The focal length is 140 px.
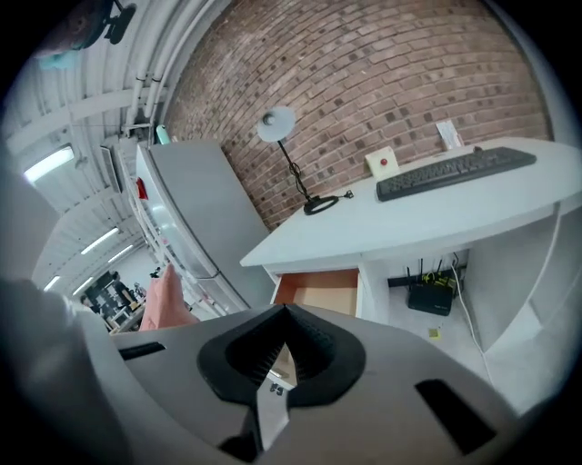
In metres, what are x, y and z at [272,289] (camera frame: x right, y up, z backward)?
(-0.122, -0.379, -0.924)

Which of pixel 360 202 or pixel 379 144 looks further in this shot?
pixel 379 144

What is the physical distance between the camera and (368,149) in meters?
0.545

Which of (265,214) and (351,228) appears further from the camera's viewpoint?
(265,214)

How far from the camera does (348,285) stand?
0.398 meters

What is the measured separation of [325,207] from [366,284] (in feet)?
0.928

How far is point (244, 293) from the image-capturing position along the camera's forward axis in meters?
0.755

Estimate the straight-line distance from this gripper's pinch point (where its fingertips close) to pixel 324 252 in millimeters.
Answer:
146

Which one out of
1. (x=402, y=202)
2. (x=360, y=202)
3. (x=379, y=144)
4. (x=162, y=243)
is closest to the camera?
(x=402, y=202)

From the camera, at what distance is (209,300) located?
100.0cm

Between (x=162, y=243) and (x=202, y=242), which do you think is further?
(x=162, y=243)

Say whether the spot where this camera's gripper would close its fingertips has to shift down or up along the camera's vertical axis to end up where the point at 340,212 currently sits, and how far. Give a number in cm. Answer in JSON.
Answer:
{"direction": "up", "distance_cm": 11.5}

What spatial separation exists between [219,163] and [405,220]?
1.035 metres

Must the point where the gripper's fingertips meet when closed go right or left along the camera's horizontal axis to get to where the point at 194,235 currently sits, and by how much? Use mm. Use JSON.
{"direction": "left", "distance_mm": 481}

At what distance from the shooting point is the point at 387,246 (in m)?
0.169

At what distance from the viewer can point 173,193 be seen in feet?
1.848

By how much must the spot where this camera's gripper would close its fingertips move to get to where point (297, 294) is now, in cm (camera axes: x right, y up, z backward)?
(3.8, -17.7, -40.1)

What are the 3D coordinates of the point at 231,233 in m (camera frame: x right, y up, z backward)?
(-0.351, 0.009, -0.789)

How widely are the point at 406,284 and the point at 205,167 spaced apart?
148.5 cm

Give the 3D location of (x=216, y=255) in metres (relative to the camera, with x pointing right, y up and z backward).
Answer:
(-0.394, -0.110, -0.690)

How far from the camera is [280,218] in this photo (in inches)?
39.81

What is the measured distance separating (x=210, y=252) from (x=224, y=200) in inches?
13.20

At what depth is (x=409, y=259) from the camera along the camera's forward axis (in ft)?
2.000

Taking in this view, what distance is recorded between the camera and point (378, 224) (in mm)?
211

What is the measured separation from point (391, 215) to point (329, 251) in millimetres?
130

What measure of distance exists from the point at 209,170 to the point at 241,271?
0.665 metres

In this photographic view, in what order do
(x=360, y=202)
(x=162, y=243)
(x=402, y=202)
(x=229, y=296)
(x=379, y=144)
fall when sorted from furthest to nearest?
(x=162, y=243), (x=229, y=296), (x=379, y=144), (x=360, y=202), (x=402, y=202)
